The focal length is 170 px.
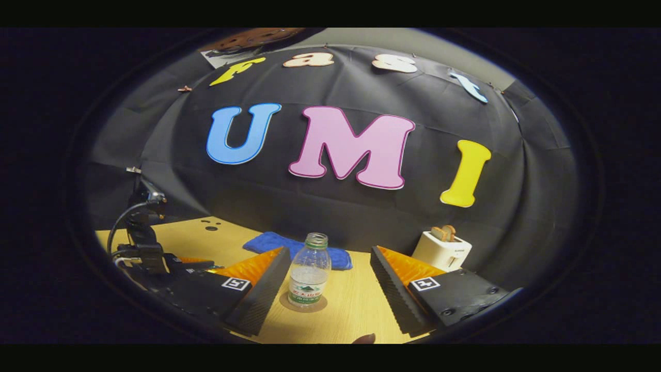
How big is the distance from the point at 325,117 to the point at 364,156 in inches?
9.10

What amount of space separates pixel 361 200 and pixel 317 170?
215 mm

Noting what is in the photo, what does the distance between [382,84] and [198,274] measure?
2.706ft

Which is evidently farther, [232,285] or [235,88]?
[235,88]

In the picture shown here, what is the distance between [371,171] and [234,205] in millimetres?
593

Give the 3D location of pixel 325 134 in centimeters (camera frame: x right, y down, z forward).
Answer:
(-0.6, -29.5, 60.8)

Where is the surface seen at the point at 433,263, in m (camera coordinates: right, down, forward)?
(0.393, 0.257, 0.505)

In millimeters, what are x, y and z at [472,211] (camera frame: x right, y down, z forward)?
(695, 48, 595)

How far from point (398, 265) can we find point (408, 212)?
23.72 inches

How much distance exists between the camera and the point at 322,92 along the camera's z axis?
57.2cm

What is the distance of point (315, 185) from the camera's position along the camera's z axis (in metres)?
0.66

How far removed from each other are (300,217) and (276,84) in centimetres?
70.0

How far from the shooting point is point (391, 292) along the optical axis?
0.286 feet

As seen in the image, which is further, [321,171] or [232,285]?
[321,171]

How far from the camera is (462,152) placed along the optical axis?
0.54 m

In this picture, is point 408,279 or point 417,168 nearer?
point 408,279

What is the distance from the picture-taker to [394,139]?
578 mm

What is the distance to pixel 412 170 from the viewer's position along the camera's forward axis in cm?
60.0

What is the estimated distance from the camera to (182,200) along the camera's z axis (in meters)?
0.56

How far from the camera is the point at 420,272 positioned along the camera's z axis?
3.66 inches

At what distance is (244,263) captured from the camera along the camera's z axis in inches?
4.27
